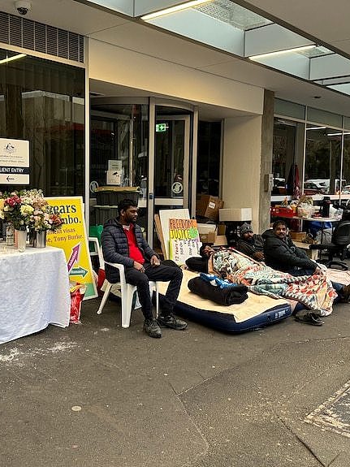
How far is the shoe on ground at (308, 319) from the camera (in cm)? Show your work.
Edges: (294, 315), (324, 322)
Real span ~ 31.6 cm
Span in the image = sqrt((324 - 294)**2 + (322 - 315)**2) = 31 px
Focal length ~ 490 px
Depth = focal length * real span / span in the image = 490 * 31.6 / 31 = 499.5 cm
